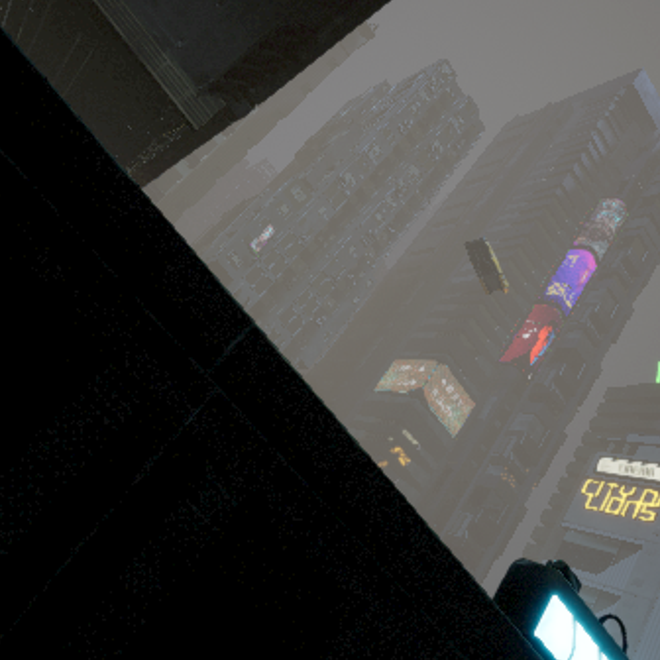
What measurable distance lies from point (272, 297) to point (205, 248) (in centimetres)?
1228

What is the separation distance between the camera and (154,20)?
1118cm

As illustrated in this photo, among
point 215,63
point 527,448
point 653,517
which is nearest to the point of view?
point 215,63

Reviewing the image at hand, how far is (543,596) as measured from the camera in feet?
11.8

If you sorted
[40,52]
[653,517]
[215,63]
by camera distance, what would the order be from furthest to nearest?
[653,517] > [40,52] > [215,63]

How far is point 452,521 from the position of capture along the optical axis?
78.8 metres

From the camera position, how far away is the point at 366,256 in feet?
258

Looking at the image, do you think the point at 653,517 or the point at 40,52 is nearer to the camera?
the point at 40,52

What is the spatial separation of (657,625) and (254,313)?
47.6 metres

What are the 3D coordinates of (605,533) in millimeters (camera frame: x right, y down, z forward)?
(28595, 21550, 73408)

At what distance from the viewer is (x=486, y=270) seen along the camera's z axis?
48.3 m

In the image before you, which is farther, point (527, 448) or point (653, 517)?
point (527, 448)

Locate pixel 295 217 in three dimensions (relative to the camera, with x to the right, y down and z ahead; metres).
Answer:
(-4.40, -13.03, 71.77)

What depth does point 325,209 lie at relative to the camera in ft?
240

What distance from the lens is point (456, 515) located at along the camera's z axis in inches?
3114

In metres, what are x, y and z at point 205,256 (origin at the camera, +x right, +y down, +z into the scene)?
(-14.90, -8.66, 71.60)

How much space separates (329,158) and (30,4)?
68982 mm

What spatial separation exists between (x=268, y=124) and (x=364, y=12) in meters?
67.9

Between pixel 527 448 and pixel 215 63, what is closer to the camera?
pixel 215 63

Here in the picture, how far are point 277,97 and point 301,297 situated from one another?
85.2 feet

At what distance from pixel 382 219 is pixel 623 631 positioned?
249 ft

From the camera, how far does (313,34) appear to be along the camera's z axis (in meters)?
11.2

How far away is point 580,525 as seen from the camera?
7573 cm
